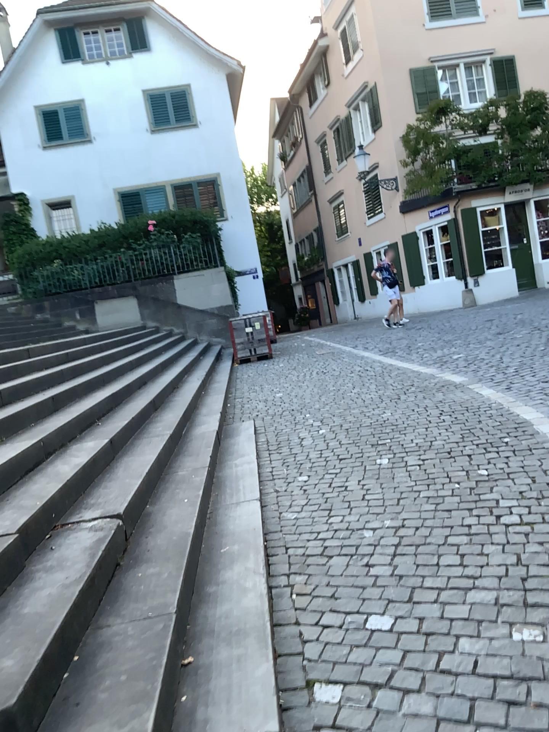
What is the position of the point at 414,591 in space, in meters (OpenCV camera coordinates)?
(0.58, 0.95, 2.48)

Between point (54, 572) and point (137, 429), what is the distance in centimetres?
261

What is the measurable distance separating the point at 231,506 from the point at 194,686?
5.53 ft

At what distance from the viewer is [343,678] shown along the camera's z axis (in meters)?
2.02

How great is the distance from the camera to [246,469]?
4441 millimetres

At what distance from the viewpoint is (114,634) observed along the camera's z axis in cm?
208

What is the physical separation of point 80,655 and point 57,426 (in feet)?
8.21

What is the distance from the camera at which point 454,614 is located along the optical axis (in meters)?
2.27

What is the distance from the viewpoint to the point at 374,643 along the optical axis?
2.18 metres

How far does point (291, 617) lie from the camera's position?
96.2 inches

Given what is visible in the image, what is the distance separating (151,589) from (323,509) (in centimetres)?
140

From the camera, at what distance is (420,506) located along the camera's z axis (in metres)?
3.38

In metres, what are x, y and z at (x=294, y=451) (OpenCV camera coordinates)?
(0.17, 0.74, 4.82)

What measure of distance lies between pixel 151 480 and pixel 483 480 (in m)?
2.04

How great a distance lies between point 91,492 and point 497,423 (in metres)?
3.12

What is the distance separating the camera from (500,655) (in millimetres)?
2010

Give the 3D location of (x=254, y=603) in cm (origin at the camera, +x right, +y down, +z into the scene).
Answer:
(-8, 101, 250)

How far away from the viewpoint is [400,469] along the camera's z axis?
4.06 metres
